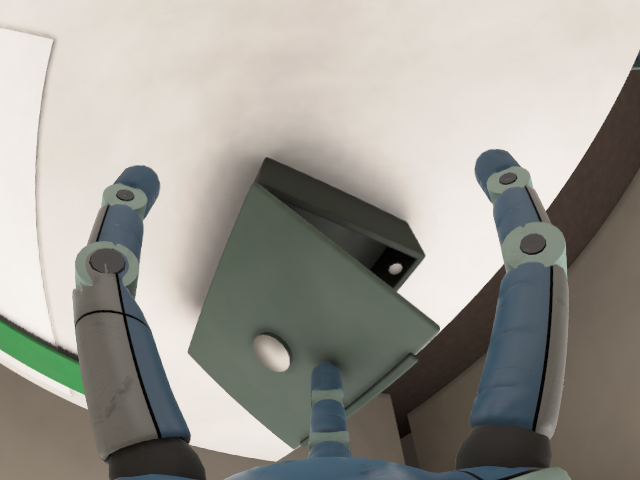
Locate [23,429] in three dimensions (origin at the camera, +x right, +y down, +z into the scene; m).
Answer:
(-1.167, 0.746, 0.672)

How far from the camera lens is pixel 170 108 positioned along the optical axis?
0.196 meters

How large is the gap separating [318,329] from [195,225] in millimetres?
141

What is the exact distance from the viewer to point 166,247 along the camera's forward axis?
0.261 metres

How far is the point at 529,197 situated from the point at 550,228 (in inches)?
0.67

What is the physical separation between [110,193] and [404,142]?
0.198 meters

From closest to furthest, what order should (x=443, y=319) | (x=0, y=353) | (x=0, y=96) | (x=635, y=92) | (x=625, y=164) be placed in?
1. (x=0, y=96)
2. (x=443, y=319)
3. (x=0, y=353)
4. (x=635, y=92)
5. (x=625, y=164)

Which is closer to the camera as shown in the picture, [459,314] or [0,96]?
[0,96]

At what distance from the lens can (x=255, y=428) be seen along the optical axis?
47.8 cm

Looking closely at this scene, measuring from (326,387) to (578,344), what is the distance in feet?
5.554

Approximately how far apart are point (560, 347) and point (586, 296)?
70.16 inches

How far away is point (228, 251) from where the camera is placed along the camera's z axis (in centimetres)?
19.7

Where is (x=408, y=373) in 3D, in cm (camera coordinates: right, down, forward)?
(53.3, 80.4, 172.6)

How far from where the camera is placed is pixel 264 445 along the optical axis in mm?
531

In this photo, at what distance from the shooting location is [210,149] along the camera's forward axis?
0.216 m

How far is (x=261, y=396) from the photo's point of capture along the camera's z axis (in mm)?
225

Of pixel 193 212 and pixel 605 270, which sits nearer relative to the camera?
pixel 193 212

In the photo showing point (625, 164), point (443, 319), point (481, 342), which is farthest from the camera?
point (481, 342)

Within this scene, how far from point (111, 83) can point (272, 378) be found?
0.823ft

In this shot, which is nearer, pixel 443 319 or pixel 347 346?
pixel 347 346

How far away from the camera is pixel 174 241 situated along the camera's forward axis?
25.8 cm

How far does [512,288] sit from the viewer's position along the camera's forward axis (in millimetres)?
62

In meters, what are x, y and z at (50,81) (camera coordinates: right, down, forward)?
(-0.219, -0.129, 0.165)
